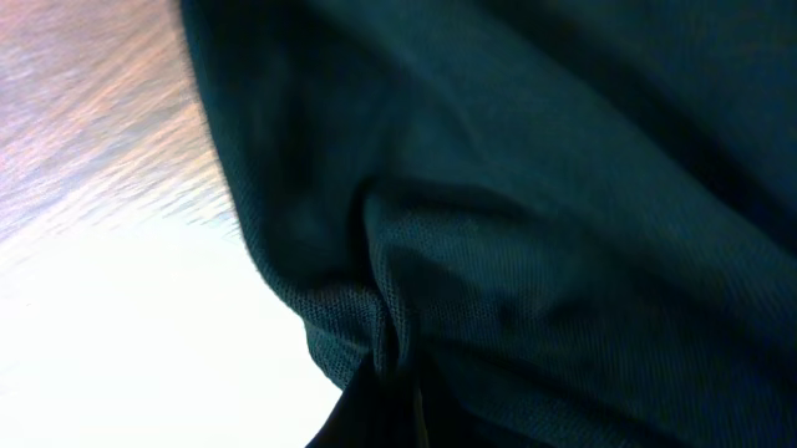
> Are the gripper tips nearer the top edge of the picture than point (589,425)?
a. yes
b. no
a
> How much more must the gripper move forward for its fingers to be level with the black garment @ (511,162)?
29 millimeters.
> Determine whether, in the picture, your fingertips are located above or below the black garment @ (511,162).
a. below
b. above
a
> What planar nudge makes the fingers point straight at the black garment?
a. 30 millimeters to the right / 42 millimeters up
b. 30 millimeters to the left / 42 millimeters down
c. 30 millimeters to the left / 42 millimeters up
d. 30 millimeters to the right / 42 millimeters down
a
